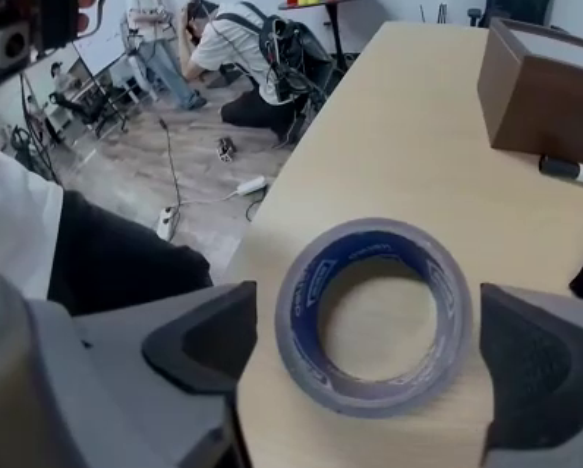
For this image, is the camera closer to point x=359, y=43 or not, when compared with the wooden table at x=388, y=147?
No.
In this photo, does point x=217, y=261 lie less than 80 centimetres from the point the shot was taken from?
No.
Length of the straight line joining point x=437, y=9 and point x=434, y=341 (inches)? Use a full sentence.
The straight-line distance between point x=437, y=9 and point x=434, y=341 is 83.5 inches.
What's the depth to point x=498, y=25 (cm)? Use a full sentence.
Point x=498, y=25 appears at a camera distance of 8.7 centimetres.
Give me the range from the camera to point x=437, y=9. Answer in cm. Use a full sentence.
The range from the camera to point x=437, y=9 is 86.5 centimetres.
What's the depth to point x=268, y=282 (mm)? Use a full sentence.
Relative to the camera, point x=268, y=282 sits at a depth of 173 millimetres.
